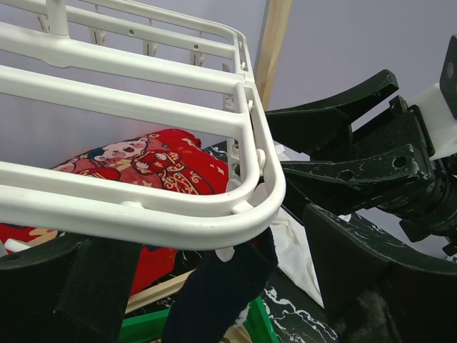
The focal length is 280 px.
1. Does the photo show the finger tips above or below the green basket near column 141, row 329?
above
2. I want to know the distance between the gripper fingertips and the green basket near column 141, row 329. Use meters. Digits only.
0.397
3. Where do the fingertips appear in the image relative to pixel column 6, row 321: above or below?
above
